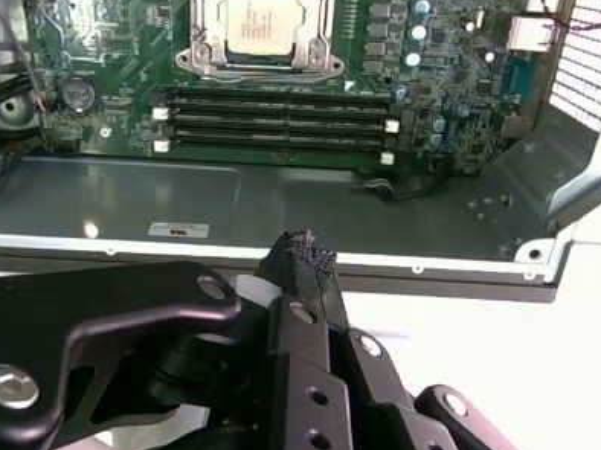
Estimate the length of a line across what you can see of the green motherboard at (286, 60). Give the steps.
Actual span ~ 30.8 cm
Endpoints: (34, 60), (548, 60)
Apparent span = 548 - 34 = 514 px
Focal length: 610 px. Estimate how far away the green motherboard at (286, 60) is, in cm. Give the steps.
Distance from the camera = focal length * actual span / apparent span = 610 * 30.8 / 514 = 36.6 cm
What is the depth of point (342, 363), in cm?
12.3
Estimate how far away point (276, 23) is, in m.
0.35
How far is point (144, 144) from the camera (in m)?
0.40
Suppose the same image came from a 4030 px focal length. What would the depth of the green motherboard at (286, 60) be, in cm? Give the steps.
Distance from the camera = focal length * actual span / apparent span = 4030 * 30.8 / 514 = 241.5 cm
